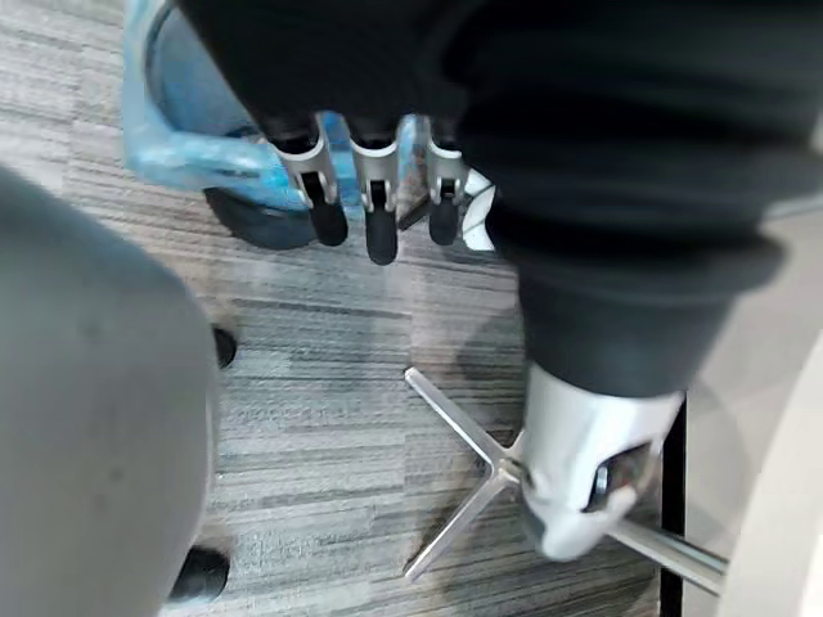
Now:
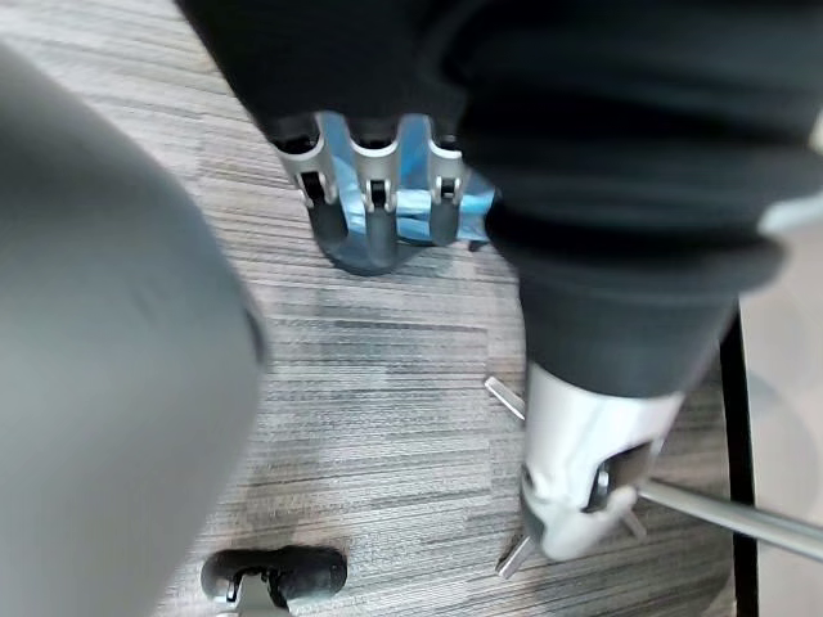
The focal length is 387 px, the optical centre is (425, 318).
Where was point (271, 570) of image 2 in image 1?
hidden
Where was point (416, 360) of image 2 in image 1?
[325, 346]
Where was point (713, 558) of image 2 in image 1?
[638, 559]
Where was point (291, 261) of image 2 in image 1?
[178, 226]
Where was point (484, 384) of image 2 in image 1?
[403, 376]
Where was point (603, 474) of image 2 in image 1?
on the gripper
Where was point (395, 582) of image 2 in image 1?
[286, 585]
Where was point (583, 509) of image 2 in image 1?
on the gripper
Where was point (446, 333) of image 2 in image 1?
[364, 318]
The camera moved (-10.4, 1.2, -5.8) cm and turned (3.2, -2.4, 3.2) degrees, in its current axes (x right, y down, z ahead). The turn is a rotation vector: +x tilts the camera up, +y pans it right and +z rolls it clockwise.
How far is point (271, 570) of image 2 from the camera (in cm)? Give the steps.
Same point in image 1: hidden, so can't triangulate
Estimated depth ~ 50.6 cm
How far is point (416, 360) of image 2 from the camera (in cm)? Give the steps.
Same point in image 1: (325, 346)
Lens distortion: small
Without the rotation = (325, 346) rotated by (-3.2, 2.4, -3.2) degrees = (344, 373)
Shift in x = 344 - 416 = -72 px
Pixels from centre = 344 - 425 = -81 px
Depth = (focal length * move right - pixels from centre * move ahead) / shift = (387 * (-10.4) - (-81) * (-5.8)) / (-72) = (-4024.8 - 469.8) / (-72) = -4494.6 / (-72) = 62.4 cm
